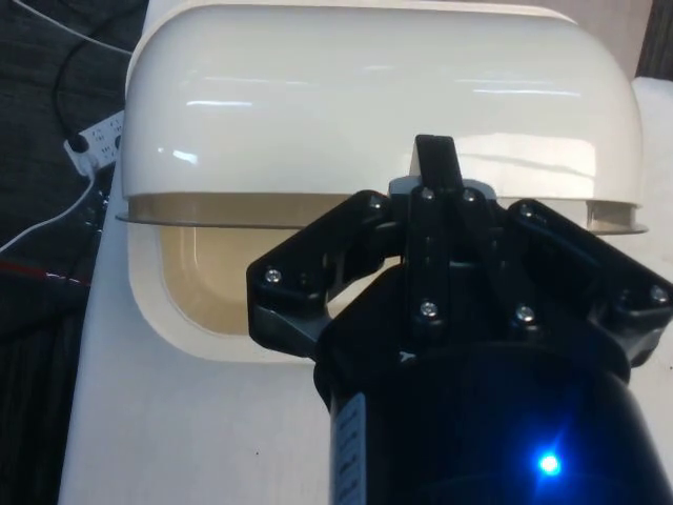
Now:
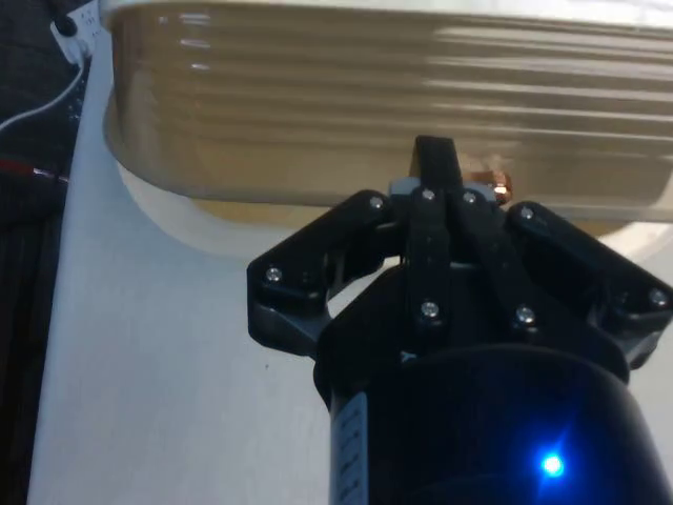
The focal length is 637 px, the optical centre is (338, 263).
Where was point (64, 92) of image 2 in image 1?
[77, 201]
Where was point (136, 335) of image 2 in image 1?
[144, 426]
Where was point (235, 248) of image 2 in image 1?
[226, 352]
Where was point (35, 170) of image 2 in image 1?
[47, 274]
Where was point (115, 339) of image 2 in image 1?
[125, 431]
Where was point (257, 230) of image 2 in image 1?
[243, 337]
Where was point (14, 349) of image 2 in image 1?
[26, 444]
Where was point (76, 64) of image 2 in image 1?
[87, 176]
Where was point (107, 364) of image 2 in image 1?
[119, 454]
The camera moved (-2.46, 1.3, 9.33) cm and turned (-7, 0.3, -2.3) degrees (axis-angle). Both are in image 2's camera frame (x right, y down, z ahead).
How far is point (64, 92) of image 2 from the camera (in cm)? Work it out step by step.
In image 1: (77, 201)
Lens distortion: small
With the camera's turn undone = (77, 201) rotated by (7, -0.3, 2.3) degrees = (72, 110)
Disparity in y = 110 - 92 = 18 px
Pixels from centre = 110 - 263 = -153 px
Depth = (focal length * move down - pixels from centre * move ahead) / disparity = (637 * 1.3 - (-153) * 9.33) / 18 = (828.1 - (-1427.49)) / 18 = 2255.59 / 18 = 125.3 cm
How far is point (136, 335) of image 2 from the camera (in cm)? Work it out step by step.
In image 1: (144, 426)
Lens distortion: small
With the camera's turn undone = (144, 426) rotated by (7, -0.3, 2.3) degrees = (140, 338)
Disparity in x = 140 - 136 = 4 px, too small to triangulate
Depth by eye ≈ 54.1 cm
